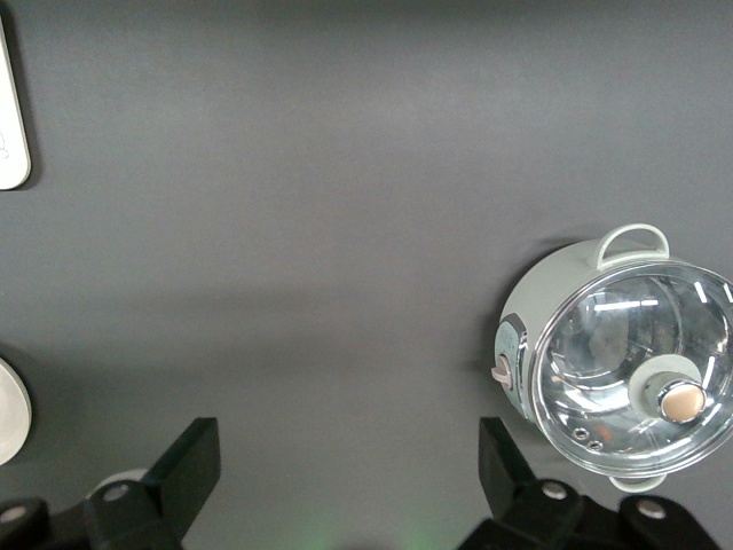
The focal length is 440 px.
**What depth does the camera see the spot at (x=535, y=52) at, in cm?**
About 49.8 centimetres.

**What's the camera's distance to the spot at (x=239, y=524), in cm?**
About 65.4 centimetres.

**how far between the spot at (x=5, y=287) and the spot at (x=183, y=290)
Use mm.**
About 235 millimetres.

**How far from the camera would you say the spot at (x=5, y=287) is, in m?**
About 0.570 metres.

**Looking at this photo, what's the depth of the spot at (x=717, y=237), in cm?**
About 54.8 centimetres.

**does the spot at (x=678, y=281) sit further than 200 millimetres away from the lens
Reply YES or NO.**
YES.

